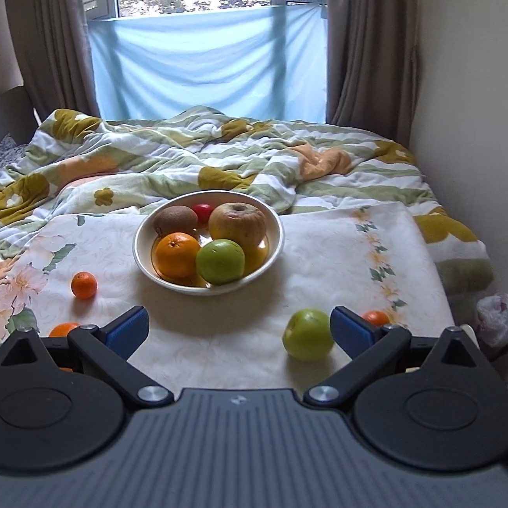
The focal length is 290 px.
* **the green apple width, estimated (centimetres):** 5.4
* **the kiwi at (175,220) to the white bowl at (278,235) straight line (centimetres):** 14.0
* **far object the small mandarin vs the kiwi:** kiwi
